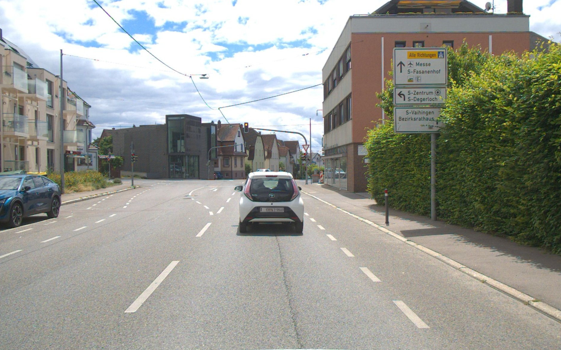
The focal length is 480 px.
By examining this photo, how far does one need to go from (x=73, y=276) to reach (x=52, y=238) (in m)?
4.87

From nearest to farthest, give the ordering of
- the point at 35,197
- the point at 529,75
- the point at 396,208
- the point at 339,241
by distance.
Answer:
the point at 529,75 < the point at 339,241 < the point at 35,197 < the point at 396,208

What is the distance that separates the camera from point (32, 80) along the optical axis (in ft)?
108

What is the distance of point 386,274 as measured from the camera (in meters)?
7.18

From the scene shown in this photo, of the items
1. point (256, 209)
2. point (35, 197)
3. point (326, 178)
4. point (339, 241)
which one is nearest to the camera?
point (339, 241)

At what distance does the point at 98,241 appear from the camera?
10801 mm

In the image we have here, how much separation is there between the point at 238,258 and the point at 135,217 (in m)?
8.71

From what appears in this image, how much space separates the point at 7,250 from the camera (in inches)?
396

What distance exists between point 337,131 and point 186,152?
44.2 m

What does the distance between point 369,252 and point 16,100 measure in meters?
32.1

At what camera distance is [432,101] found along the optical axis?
13298 millimetres

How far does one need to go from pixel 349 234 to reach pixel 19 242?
760cm

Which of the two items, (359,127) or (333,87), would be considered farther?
(333,87)

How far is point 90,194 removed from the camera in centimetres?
3023

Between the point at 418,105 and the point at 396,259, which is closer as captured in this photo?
the point at 396,259

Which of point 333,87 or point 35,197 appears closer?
point 35,197

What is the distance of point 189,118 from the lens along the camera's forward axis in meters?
76.9

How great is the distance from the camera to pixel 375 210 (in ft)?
57.6

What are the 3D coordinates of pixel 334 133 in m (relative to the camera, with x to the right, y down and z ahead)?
(4.33, -3.19, 38.76)

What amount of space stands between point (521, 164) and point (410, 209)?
23.8 feet

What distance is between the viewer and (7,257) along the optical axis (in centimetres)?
909

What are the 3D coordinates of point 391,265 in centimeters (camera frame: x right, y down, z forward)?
(180, 139, 782)

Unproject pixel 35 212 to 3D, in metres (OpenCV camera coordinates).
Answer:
(-7.80, 1.13, 15.41)
